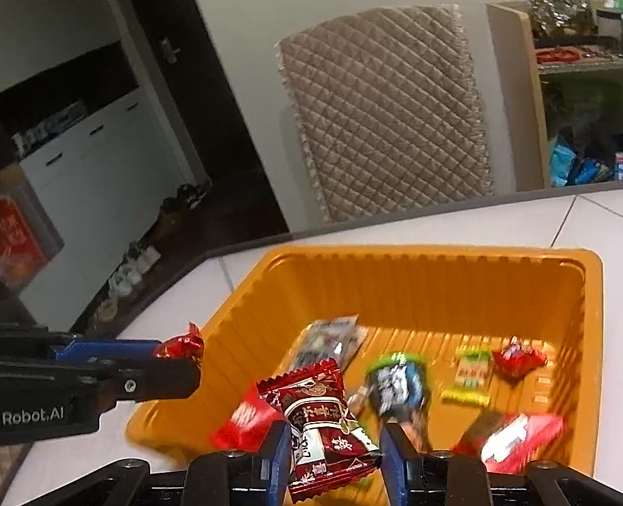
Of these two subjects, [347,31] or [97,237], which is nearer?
[347,31]

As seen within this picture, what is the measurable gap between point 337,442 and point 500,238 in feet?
1.189

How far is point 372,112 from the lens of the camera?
1056 mm

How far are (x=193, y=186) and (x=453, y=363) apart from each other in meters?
3.045

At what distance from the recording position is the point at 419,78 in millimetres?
991

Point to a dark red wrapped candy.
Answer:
[325,427]

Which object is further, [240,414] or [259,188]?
[259,188]

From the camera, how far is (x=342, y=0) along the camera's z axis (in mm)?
1131

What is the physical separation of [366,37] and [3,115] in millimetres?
1906

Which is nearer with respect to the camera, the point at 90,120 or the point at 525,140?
the point at 525,140

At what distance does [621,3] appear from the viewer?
2.858 ft

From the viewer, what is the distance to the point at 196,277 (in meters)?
0.580

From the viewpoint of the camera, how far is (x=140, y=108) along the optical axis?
282.4 cm

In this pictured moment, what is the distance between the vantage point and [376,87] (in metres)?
1.027

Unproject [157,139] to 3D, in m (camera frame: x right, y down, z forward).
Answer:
(-1.022, -0.782, 2.969)

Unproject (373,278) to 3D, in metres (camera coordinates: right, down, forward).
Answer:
(0.049, 0.020, 0.370)

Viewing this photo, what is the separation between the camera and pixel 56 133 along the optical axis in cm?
226.6

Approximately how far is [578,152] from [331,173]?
595 millimetres
